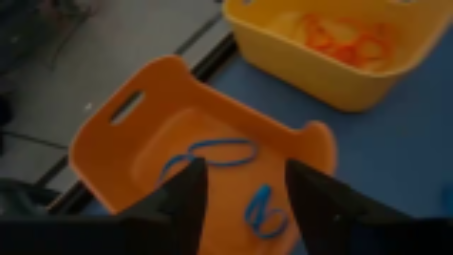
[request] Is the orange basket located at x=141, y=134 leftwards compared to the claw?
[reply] yes
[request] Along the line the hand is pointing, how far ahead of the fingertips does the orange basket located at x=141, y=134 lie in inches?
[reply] 6.2 inches
